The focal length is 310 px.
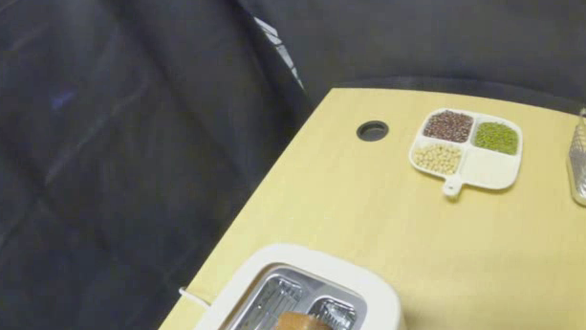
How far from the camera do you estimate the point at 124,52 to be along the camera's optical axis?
1.625ft

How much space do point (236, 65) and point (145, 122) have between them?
0.243m

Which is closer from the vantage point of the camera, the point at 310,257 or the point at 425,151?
the point at 310,257

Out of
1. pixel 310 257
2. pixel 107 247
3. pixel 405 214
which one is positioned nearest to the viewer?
pixel 310 257

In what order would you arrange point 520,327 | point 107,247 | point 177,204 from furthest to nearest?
point 177,204 → point 107,247 → point 520,327

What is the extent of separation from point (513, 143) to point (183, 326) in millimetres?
567

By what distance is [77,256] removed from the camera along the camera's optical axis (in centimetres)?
46.7

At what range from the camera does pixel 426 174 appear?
0.418 meters

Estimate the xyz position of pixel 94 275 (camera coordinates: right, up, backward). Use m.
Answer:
(-0.395, -0.230, -0.490)

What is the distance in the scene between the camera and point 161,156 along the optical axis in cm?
58.5

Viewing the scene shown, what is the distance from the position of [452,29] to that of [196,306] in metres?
0.690

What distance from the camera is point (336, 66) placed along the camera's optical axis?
67.5 centimetres

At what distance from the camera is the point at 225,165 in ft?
2.266

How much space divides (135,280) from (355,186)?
1.632ft

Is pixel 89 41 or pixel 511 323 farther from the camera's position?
pixel 89 41

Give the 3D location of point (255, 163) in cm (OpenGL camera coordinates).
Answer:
(-8.8, 0.7, -74.3)

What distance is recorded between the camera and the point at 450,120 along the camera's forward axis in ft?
1.513

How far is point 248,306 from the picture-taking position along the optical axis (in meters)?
0.188

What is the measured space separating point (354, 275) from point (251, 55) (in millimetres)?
636

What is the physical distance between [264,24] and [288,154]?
0.363 metres

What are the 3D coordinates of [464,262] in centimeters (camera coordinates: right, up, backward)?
(19.6, -11.7, -30.1)

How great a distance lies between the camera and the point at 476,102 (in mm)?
493
